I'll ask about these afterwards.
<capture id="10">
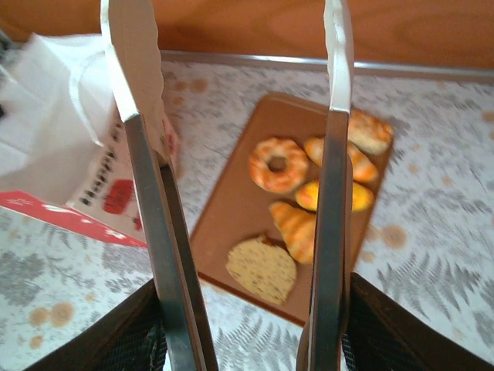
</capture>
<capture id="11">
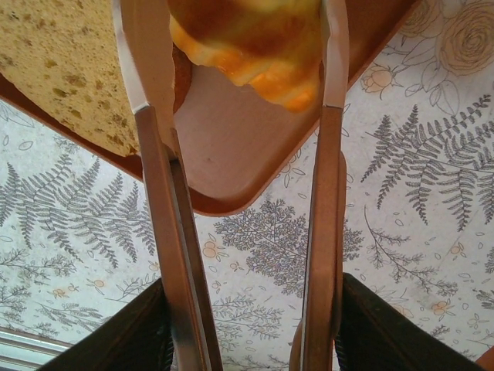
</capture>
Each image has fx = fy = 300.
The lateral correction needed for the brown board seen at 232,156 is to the left.
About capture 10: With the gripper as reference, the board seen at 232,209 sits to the left.
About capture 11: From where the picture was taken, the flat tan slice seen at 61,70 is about 16.2 cm away.
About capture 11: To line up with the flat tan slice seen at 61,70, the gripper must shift left.
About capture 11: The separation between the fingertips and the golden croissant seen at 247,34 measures 10.9 cm.
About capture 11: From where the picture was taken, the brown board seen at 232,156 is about 20.7 cm away.
